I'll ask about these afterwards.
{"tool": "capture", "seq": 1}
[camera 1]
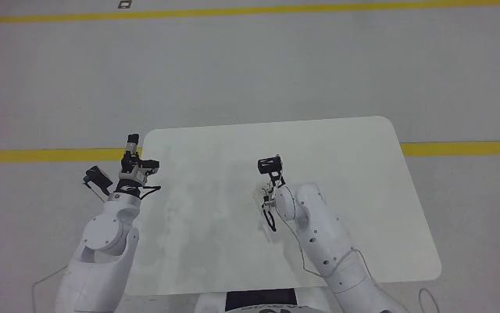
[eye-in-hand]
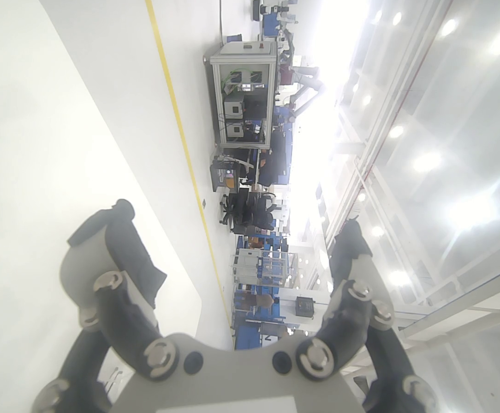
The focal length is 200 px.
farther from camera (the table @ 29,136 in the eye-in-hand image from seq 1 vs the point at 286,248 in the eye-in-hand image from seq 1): the point at 286,248 in the eye-in-hand image from seq 1
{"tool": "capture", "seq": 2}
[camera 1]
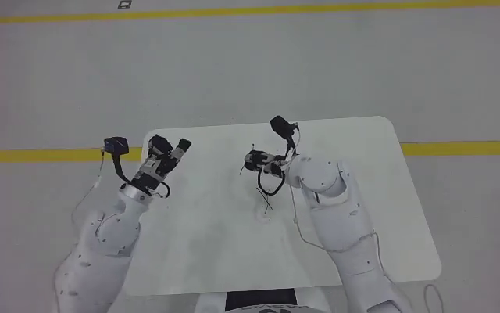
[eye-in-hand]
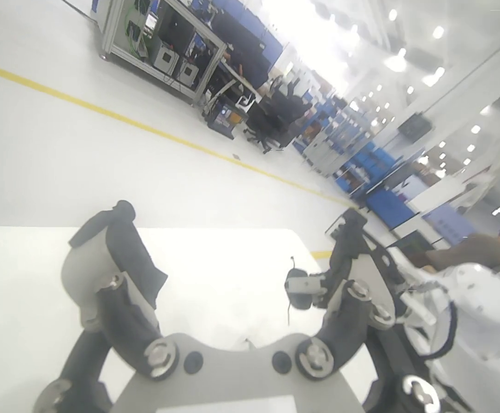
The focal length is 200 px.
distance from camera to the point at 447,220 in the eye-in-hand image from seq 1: 3.0 meters
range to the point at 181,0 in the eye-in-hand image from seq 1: 2.0 meters
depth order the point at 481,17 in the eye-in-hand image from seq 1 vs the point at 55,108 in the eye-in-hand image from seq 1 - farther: the point at 481,17 in the eye-in-hand image from seq 1
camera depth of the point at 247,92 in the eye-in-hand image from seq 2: 3.4 meters
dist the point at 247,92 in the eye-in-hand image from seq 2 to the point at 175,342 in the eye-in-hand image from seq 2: 3.8 meters
